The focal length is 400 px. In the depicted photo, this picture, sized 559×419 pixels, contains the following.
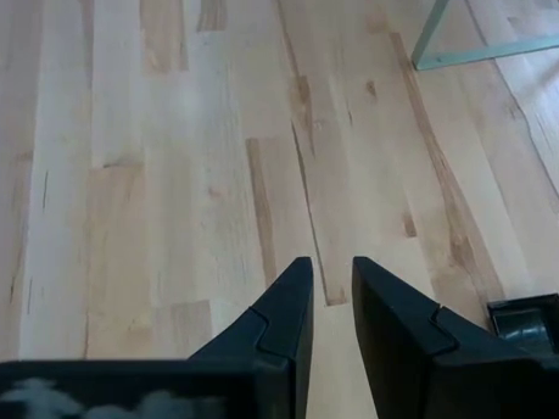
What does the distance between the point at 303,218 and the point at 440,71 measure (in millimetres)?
216

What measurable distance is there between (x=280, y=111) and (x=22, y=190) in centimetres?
22.5

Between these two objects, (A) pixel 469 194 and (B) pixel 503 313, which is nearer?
(B) pixel 503 313

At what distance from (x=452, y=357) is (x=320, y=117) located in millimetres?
329

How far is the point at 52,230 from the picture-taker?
31.8cm

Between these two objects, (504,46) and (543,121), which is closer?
(543,121)

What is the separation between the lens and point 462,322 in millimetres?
67

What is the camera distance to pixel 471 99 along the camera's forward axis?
38.1 centimetres

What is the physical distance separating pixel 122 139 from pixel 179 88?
71 mm

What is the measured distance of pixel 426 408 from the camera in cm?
5.9

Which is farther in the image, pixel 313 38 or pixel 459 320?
pixel 313 38

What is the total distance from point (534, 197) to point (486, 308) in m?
0.118

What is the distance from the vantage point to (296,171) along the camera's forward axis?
1.132 feet

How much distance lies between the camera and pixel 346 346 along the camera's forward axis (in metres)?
0.292

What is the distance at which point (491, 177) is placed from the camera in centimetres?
34.9

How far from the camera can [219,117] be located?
1.189ft

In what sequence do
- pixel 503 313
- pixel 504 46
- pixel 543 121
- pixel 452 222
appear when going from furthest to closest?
pixel 504 46
pixel 543 121
pixel 452 222
pixel 503 313

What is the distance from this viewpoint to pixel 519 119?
0.374 meters

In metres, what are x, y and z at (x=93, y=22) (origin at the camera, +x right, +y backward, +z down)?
(-0.182, -0.397, -0.183)

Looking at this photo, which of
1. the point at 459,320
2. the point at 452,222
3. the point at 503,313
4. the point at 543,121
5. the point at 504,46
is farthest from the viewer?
the point at 504,46

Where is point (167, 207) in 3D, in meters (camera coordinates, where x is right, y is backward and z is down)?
(-0.091, -0.329, -0.001)

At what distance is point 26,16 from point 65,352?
0.323 metres

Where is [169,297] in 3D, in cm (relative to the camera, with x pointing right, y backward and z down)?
(-8.2, -30.2, 6.6)
